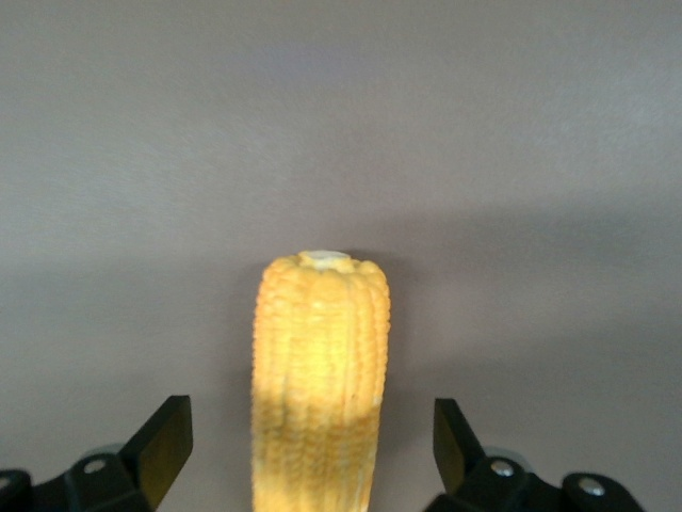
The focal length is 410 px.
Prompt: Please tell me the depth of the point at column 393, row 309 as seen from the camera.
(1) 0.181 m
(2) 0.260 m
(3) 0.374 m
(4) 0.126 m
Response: (1)

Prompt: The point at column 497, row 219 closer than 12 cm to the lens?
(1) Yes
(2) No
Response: (2)

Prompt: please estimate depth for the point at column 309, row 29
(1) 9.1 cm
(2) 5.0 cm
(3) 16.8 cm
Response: (3)

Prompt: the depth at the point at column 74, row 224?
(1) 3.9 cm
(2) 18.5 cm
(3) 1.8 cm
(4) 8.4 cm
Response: (2)

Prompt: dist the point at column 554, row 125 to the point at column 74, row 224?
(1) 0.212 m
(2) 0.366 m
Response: (1)

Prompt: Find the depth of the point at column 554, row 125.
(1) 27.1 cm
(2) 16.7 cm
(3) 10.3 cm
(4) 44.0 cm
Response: (2)

